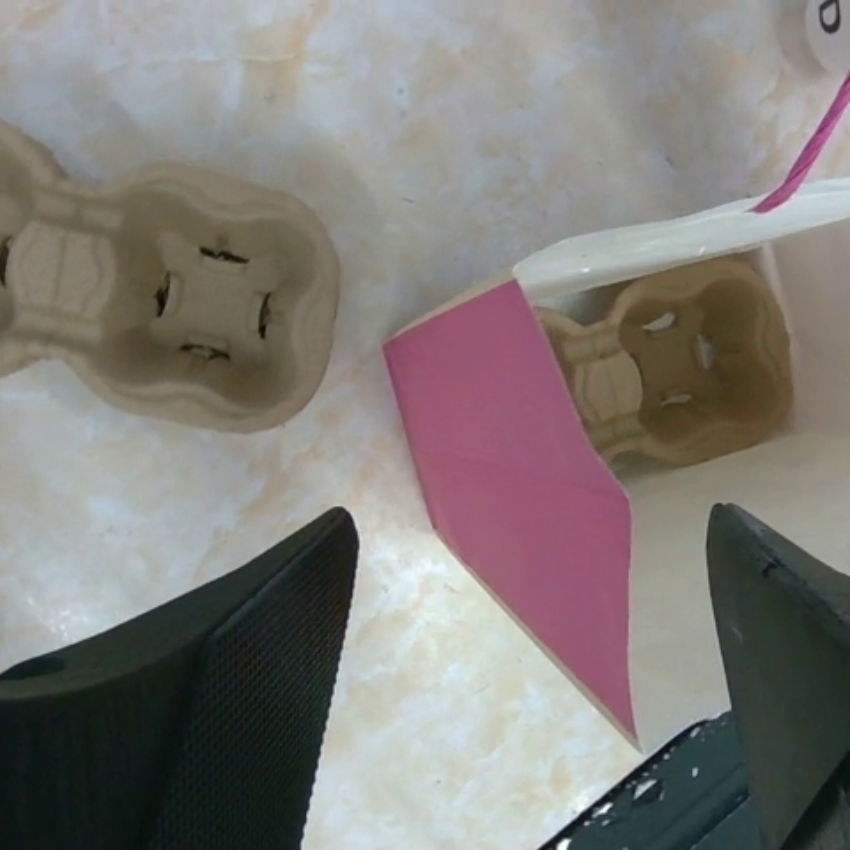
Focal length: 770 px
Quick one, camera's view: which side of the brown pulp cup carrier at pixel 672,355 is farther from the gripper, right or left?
right
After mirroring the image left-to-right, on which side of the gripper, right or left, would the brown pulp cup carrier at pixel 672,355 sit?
left
